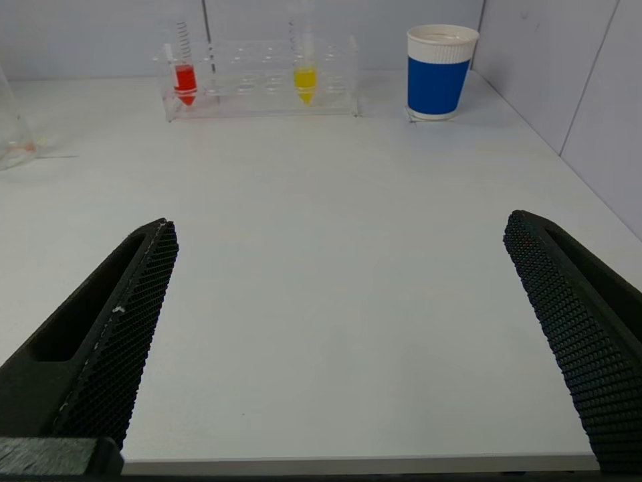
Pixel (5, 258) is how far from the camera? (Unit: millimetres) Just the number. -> 329
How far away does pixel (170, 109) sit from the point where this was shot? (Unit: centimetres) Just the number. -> 53.3
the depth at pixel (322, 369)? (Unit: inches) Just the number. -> 9.9
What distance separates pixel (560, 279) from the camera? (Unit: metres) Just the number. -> 0.098
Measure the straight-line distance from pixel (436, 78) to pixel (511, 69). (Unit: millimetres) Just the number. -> 135
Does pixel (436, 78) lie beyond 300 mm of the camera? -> yes
